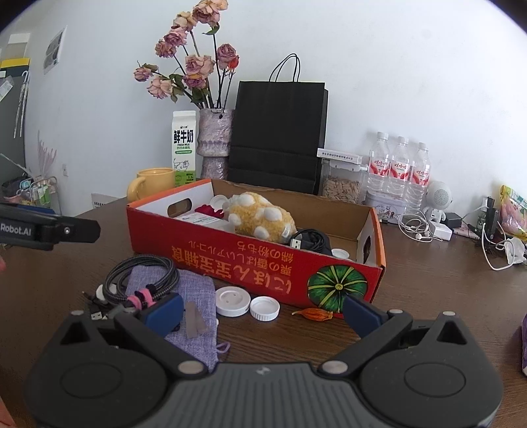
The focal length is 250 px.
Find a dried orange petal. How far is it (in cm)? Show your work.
Location: (315, 314)
Endpoints: (296, 310), (332, 318)
Span in the image = sqrt((332 - 296)^2 + (318 - 310)^2) = 37 px
Physical span: about 3.8 cm
Depth = focal length * physical span / span in the image = 250 * 3.8 / 37 = 25.7 cm
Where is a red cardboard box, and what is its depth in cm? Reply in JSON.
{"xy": [231, 254], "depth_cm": 25.7}
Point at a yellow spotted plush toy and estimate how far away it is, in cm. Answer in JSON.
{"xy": [260, 216], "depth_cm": 32.3}
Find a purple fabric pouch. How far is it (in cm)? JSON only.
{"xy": [194, 296], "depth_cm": 23.6}
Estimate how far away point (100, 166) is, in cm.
105.3
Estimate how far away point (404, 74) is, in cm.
50.5
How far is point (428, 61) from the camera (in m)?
0.455
